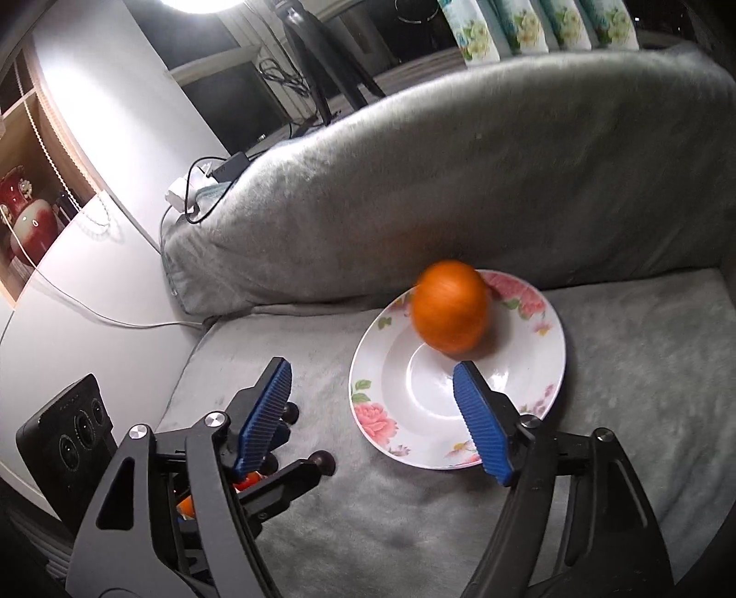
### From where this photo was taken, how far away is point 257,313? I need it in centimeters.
46.7 centimeters.

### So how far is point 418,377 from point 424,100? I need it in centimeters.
22.0 centimeters.

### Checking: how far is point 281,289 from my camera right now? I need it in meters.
0.366 meters.

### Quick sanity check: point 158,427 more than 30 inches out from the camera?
No.

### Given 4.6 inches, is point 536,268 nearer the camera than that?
No.

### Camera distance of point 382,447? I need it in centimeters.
18.3 centimeters.

